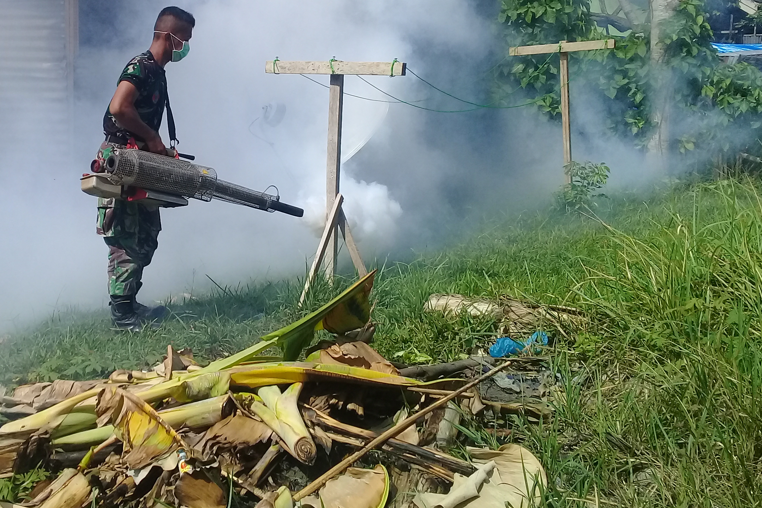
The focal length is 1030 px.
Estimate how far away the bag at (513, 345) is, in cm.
450.0
